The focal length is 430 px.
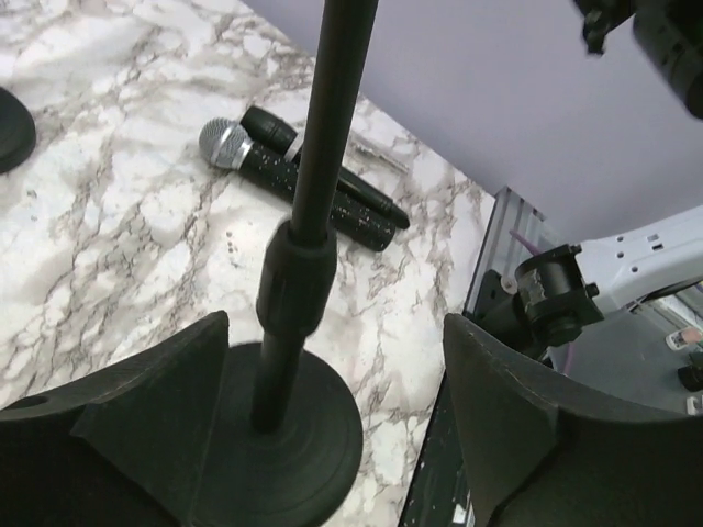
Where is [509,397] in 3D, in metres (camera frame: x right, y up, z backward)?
(0.031, -0.026, -0.085)

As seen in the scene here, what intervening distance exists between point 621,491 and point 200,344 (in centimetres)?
10.1

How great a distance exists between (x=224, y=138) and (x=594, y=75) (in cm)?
49.3

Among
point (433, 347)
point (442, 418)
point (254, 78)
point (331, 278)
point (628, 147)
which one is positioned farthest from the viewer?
point (628, 147)

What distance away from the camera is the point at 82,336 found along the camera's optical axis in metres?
0.327

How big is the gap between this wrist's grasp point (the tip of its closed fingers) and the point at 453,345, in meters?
0.041

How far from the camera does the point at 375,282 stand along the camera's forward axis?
1.627 ft

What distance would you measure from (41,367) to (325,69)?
32.3 cm

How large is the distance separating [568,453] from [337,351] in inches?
14.63

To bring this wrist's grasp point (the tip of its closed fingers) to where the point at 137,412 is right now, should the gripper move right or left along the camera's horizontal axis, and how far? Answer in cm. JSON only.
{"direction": "left", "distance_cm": 3.7}

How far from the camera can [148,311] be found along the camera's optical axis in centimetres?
36.0

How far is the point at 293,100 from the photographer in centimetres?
59.3

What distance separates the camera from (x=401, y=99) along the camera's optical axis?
695mm

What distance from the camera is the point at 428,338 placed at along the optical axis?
491 mm

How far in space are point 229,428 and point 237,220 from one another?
280 mm

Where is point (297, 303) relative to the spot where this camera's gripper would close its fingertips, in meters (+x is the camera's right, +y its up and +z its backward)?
(-0.012, 0.008, 0.009)

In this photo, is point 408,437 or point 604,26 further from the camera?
point 408,437

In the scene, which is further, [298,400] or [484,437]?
[298,400]

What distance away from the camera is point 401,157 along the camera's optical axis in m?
0.647

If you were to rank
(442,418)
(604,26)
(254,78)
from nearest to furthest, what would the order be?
(604,26)
(442,418)
(254,78)

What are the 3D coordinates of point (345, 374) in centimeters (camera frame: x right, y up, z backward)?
(-0.9, -10.3, -41.7)

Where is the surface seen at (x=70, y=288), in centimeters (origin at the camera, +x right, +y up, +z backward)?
(-22.6, -1.5, -33.9)

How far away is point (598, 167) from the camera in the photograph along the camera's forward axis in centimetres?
65.2

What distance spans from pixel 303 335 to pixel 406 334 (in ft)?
1.106

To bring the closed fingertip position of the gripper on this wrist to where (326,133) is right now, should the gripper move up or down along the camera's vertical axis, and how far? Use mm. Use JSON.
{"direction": "up", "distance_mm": 53}

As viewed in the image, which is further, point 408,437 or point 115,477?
point 408,437

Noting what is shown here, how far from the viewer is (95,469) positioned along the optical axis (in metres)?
0.072
